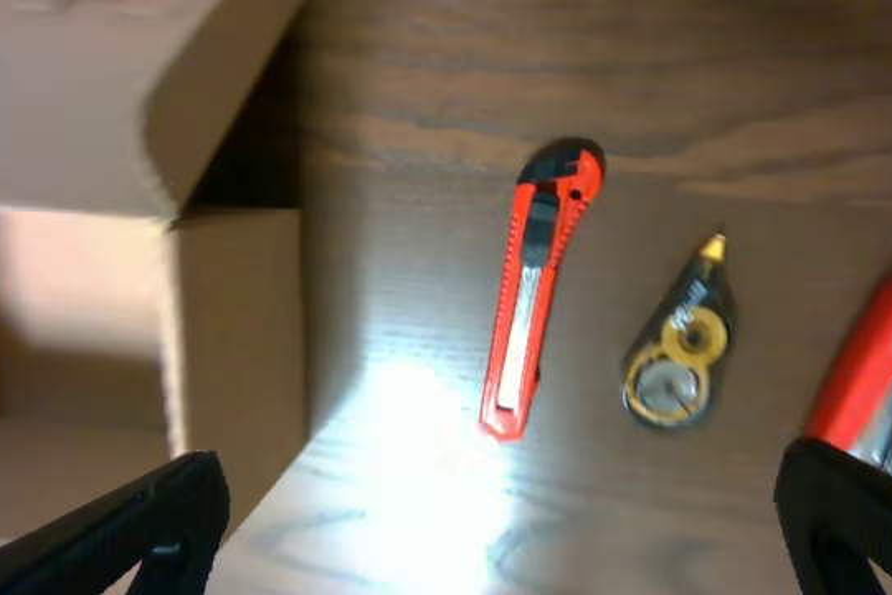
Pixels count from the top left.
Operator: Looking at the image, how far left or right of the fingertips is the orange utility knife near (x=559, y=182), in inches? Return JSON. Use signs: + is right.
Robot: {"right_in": 1.3}
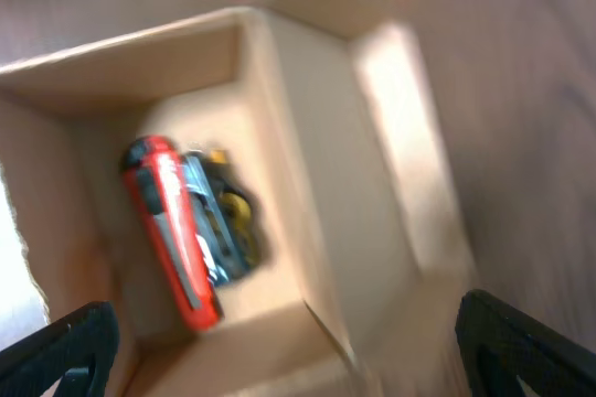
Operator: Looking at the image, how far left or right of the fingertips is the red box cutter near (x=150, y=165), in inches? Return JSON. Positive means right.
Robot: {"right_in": -3.4}
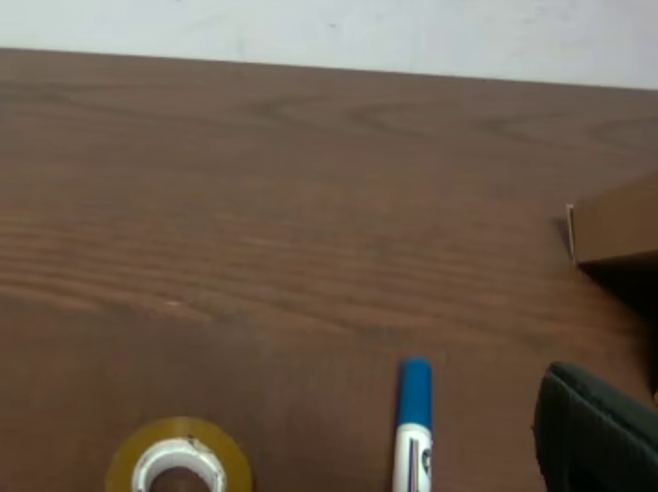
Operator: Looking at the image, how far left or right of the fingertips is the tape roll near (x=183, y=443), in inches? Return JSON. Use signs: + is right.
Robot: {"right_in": -1.1}
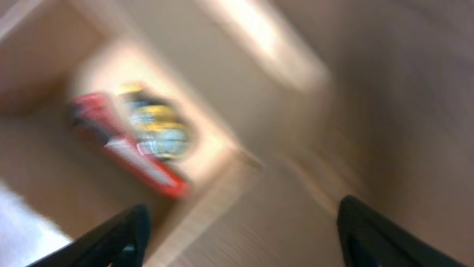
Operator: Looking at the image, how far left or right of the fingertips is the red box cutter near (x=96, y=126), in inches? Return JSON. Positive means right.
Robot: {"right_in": -5.9}
